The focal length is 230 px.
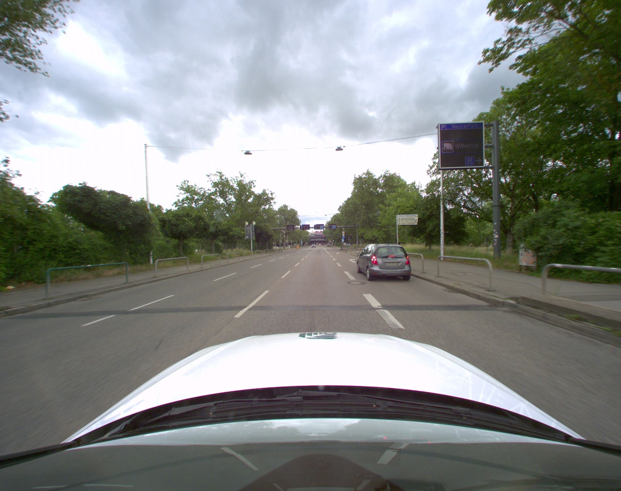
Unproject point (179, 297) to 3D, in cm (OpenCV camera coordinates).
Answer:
(-432, 167, 740)

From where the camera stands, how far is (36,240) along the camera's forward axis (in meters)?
10.5

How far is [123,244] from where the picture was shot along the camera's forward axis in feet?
48.5

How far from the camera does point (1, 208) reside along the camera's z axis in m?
8.70

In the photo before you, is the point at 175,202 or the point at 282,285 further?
the point at 175,202

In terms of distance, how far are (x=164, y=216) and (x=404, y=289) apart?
19.6 m

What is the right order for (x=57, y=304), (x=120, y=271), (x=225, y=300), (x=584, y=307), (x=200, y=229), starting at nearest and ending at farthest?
1. (x=584, y=307)
2. (x=225, y=300)
3. (x=57, y=304)
4. (x=120, y=271)
5. (x=200, y=229)

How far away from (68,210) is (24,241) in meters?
2.89

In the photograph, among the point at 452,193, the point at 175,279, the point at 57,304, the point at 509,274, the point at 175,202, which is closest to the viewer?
the point at 57,304

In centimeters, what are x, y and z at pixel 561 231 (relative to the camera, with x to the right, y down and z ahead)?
(867, -45, 817)

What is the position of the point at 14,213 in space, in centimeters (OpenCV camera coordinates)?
(-1152, -115, 893)

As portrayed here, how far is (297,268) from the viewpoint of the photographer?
14.6 metres

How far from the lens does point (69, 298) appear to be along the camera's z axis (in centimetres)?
760

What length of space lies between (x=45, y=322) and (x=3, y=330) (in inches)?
22.6

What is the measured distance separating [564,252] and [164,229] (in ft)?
81.3

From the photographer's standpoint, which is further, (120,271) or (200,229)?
(200,229)

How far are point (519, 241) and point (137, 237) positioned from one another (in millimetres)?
20646

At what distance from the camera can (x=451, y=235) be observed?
20848 millimetres

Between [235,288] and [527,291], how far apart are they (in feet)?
29.2

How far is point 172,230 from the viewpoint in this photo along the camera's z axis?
19217mm

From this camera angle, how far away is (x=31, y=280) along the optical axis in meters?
10.1

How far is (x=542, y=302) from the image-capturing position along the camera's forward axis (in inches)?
186

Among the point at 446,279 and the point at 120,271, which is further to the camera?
the point at 120,271
